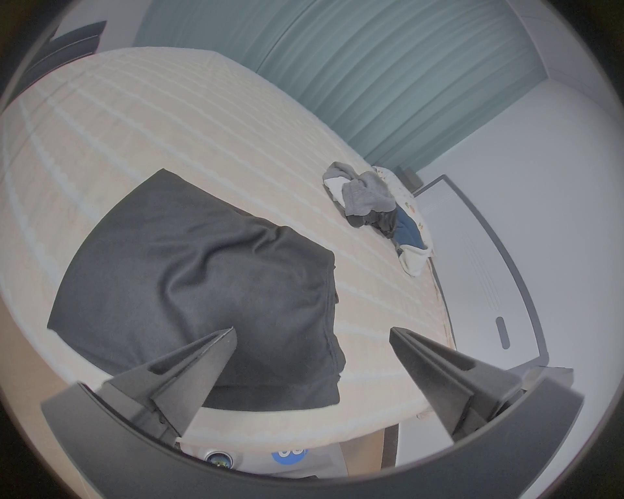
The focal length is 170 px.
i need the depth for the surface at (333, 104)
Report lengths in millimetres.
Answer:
Looks like 1103 millimetres.
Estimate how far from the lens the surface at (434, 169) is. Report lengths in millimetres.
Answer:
Approximately 1289 millimetres.
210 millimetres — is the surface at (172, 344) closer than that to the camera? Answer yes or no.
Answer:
Yes.
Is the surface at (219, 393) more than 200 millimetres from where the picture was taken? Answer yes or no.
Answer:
No.
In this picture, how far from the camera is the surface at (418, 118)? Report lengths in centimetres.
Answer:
Looks like 107.0 centimetres.
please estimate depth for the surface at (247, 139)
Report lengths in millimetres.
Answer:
Close to 327 millimetres.
